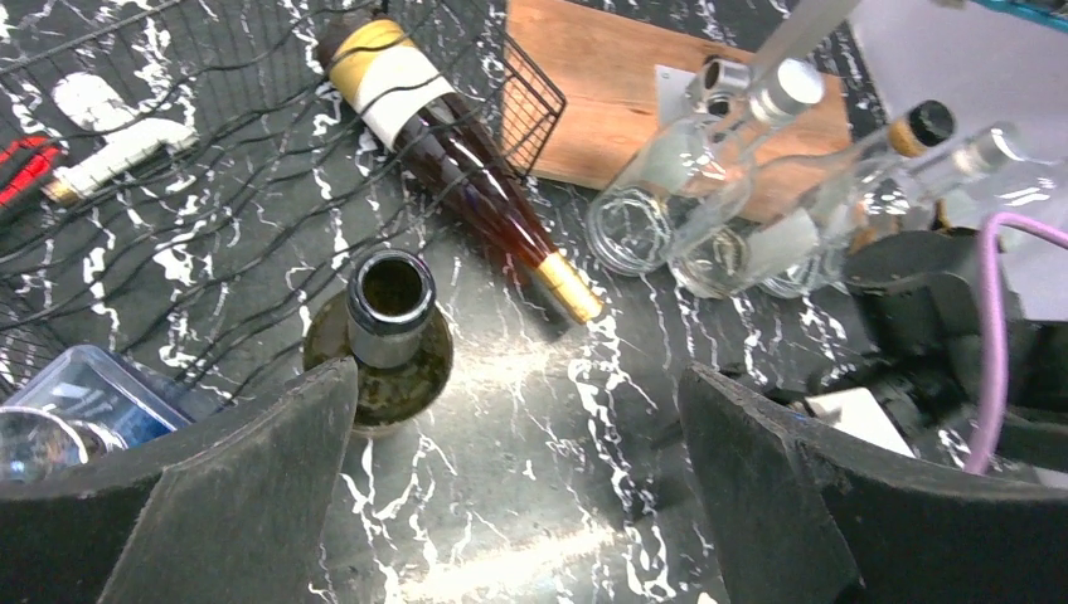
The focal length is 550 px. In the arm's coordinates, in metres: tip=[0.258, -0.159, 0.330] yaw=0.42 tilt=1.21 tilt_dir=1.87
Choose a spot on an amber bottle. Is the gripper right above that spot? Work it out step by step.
Amber bottle: at (383, 74)
Spot straight below the gripper: (405, 445)
Offset right in the picture ≈ -0.044 m
Offset up in the picture ≈ 0.281 m
Picture right, in the arm's axes = (cos(yaw), sin(yaw)) = (cos(0.42), sin(0.42)) = (0.913, 0.408)
Picture up, in the arm's axes = (-sin(yaw), cos(yaw)) = (-0.408, 0.913)
Move = offset right × picture right + offset up × picture up = -0.044 × (0.913, 0.408) + 0.281 × (-0.408, 0.913) = (-0.155, 0.239) m
Target = tip + move = (0.258, -0.159) + (-0.155, 0.239) = (0.103, 0.080) m
Length of the move = √((-0.155)² + 0.239²) = 0.285 m
Lined up (within 0.02 m)? 0.285 ≥ 0.02, so no
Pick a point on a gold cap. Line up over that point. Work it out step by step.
Gold cap: at (558, 276)
Spot straight below the gripper: (405, 445)
Offset right in the picture ≈ 0.111 m
Offset up in the picture ≈ 0.136 m
Picture right, in the arm's axes = (cos(yaw), sin(yaw)) = (cos(0.42), sin(0.42)) = (0.913, 0.408)
Picture up, in the arm's axes = (-sin(yaw), cos(yaw)) = (-0.408, 0.913)
Move = offset right × picture right + offset up × picture up = 0.111 × (0.913, 0.408) + 0.136 × (-0.408, 0.913) = (0.046, 0.169) m
Target = tip + move = (0.258, -0.159) + (0.046, 0.169) = (0.304, 0.010) m
Length of the move = √(0.046² + 0.169²) = 0.175 m
Lined up before the move (within 0.02 m)? 0.175 ≥ 0.02, so no
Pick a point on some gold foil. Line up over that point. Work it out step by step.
Gold foil: at (379, 34)
Spot straight below the gripper: (405, 445)
Offset right in the picture ≈ -0.050 m
Offset up in the picture ≈ 0.315 m
Picture right, in the arm's axes = (cos(yaw), sin(yaw)) = (cos(0.42), sin(0.42)) = (0.913, 0.408)
Picture up, in the arm's axes = (-sin(yaw), cos(yaw)) = (-0.408, 0.913)
Move = offset right × picture right + offset up × picture up = -0.050 × (0.913, 0.408) + 0.315 × (-0.408, 0.913) = (-0.174, 0.267) m
Target = tip + move = (0.258, -0.159) + (-0.174, 0.267) = (0.084, 0.108) m
Length of the move = √((-0.174)² + 0.267²) = 0.319 m
Lined up before the move (within 0.02 m)? 0.319 ≥ 0.02, so no
